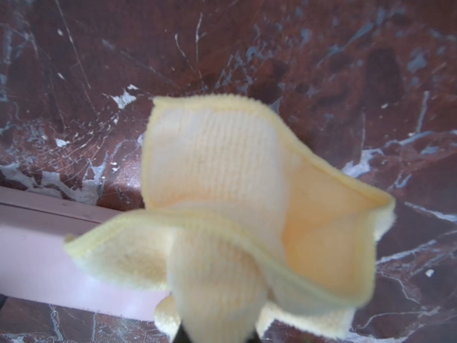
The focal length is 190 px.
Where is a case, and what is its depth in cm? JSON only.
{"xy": [21, 249], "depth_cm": 11.7}
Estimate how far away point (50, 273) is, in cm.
12.5
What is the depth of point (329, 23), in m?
0.086
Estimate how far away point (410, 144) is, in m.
0.107
